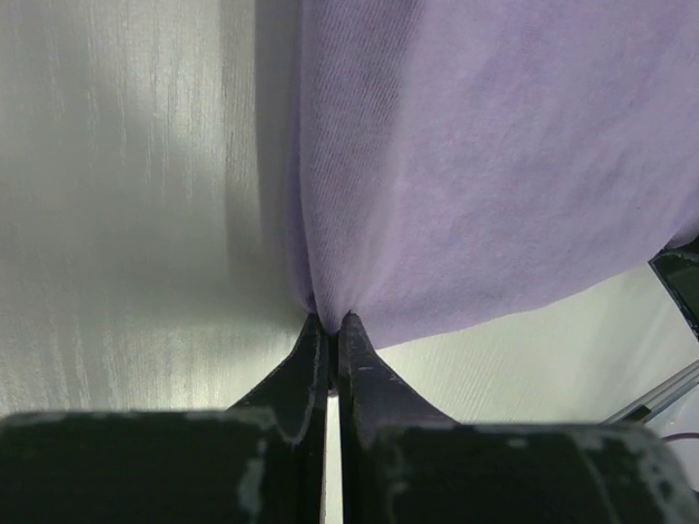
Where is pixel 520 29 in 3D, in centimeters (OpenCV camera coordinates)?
(4.7, -6.4, 13.3)

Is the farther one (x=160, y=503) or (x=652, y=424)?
(x=652, y=424)

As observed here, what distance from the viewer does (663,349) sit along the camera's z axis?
0.447 meters

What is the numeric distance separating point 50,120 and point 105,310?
44 mm

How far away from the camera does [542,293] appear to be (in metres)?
0.209

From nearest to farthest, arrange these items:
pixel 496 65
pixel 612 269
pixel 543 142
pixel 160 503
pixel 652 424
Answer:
pixel 160 503 → pixel 496 65 → pixel 543 142 → pixel 612 269 → pixel 652 424

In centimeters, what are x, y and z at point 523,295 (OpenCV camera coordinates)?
(7.2, 1.4, 20.0)

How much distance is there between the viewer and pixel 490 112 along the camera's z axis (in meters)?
0.143

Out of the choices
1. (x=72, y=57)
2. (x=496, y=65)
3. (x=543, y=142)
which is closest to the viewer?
(x=72, y=57)

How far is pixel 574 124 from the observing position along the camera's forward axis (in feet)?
0.548

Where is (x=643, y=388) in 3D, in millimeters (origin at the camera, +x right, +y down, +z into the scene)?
(294, 127, 482)

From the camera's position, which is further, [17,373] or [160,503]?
[17,373]

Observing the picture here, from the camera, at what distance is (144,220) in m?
0.105

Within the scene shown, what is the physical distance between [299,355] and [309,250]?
0.109 ft

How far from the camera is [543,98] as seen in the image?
0.499 feet

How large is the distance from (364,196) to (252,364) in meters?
0.062

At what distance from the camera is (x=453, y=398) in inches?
9.35

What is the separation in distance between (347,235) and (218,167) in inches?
1.56

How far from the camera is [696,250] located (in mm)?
260

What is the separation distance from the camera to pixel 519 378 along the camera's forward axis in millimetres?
275

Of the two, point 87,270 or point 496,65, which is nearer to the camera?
point 87,270

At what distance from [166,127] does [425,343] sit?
0.441 feet

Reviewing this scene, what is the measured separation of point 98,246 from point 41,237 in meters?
0.011
